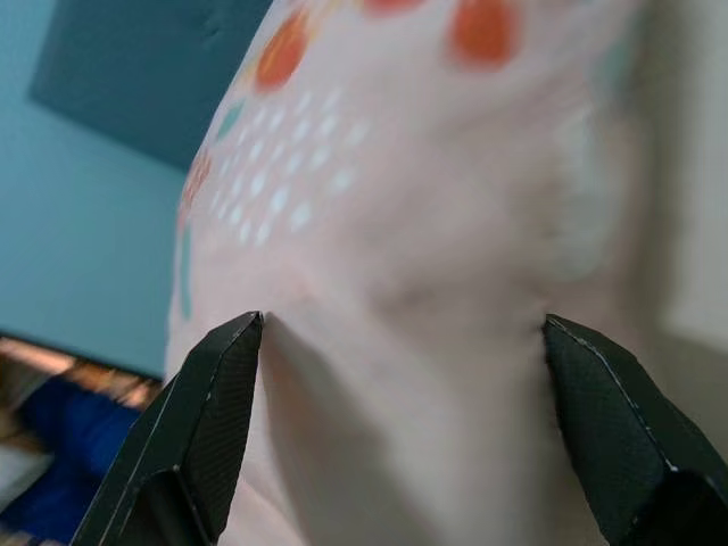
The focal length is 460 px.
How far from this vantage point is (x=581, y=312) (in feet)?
0.330

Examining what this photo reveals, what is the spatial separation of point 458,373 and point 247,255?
6.9 centimetres

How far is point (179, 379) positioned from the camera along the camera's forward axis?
0.262 feet

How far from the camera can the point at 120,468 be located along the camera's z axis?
6.7 centimetres

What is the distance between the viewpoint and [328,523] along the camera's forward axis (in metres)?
0.099

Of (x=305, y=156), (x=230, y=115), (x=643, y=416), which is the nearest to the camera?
(x=643, y=416)

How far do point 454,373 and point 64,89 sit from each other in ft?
3.079

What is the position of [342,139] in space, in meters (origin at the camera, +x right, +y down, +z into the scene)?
(-0.004, -0.032, 0.118)

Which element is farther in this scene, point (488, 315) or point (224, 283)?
point (224, 283)

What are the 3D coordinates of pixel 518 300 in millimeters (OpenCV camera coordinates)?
(34, 7, 98)

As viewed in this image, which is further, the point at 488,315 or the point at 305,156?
the point at 305,156

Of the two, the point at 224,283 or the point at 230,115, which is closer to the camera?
the point at 224,283

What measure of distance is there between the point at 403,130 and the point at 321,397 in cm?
6.3

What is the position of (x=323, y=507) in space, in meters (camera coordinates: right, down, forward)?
(-0.008, 0.052, 0.100)

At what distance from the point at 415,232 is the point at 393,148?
2.1cm

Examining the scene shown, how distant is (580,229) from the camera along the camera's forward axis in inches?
3.97

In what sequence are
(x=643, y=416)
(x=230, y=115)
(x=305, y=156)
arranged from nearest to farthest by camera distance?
(x=643, y=416) → (x=305, y=156) → (x=230, y=115)

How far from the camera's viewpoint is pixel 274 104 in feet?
0.510

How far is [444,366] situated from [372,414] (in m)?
0.018

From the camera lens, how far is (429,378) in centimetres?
9.4

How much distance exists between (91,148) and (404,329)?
0.959 metres

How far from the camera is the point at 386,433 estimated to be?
9.5cm

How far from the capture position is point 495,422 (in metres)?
0.091
